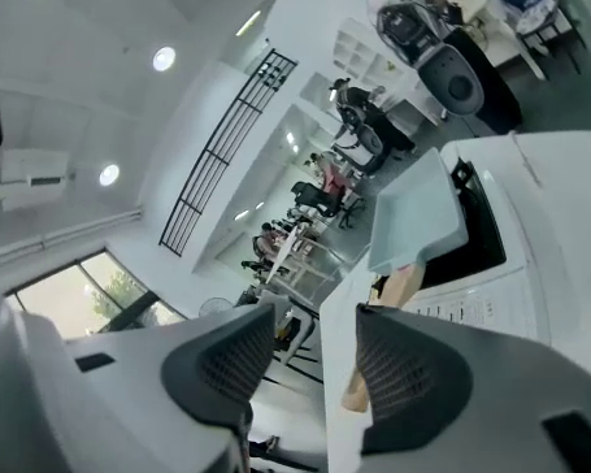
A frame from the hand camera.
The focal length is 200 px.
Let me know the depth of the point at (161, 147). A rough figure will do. 4.3 m.
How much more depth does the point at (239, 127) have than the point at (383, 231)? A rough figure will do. 3.8 m.
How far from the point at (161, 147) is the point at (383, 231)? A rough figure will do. 5.9 m.
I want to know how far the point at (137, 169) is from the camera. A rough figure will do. 4.3 m.
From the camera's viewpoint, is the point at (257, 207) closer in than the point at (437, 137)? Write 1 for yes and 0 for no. 0
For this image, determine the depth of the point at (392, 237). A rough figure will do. 0.3 m.
